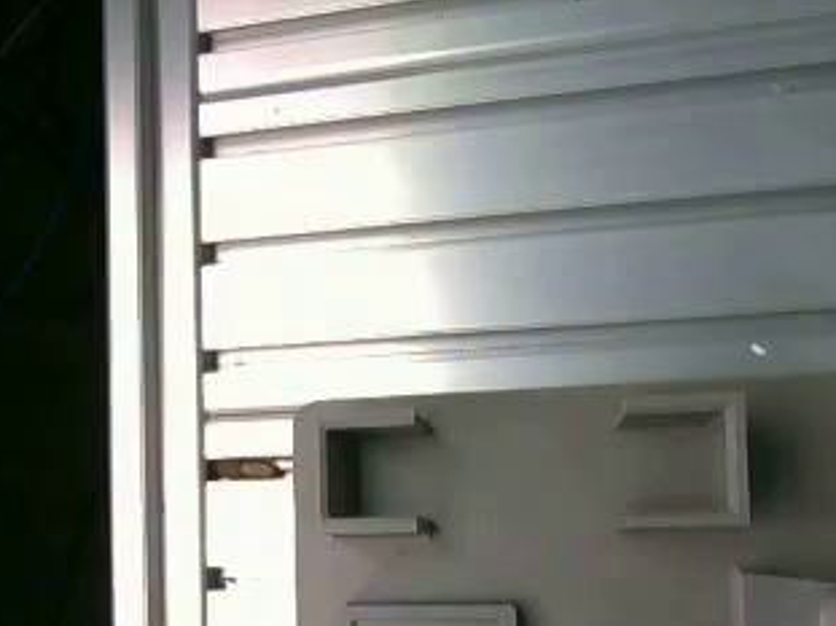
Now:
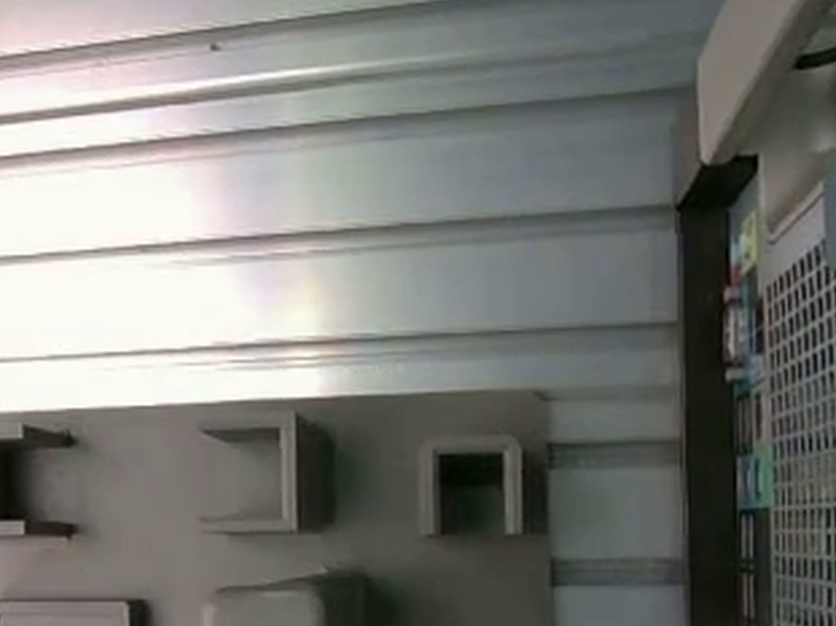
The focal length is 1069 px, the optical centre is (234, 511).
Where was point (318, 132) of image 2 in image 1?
[701, 88]
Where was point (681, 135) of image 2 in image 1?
out of view
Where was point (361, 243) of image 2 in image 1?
[759, 207]
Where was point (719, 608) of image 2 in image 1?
out of view
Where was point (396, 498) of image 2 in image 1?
[812, 487]
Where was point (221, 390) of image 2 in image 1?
[596, 372]
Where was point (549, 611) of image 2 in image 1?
out of view
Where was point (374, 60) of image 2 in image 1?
[770, 6]
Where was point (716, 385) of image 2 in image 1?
out of view
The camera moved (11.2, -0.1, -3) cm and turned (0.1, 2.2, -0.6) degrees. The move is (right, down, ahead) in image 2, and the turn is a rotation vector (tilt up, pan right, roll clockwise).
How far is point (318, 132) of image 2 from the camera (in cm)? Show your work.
Same point in image 1: (701, 88)
Lens distortion: small
With the camera's turn undone = (701, 88) rotated by (-0.1, -2.2, 0.6) degrees = (657, 101)
Parallax in x = 657 − 318 = 339 px
Pixels from centre = 657 − 234 = 423 px
Depth = (focal length × move right − pixels from centre × move ahead) ÷ parallax = (1069 × 11.2 − 423 × (-3)) ÷ 339 = (11972.8 − (-1269)) ÷ 339 = 13241.8 ÷ 339 = 39.1 cm
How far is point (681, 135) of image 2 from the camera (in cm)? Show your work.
Same point in image 1: out of view, so can't triangulate
Depth ≈ 34.0 cm
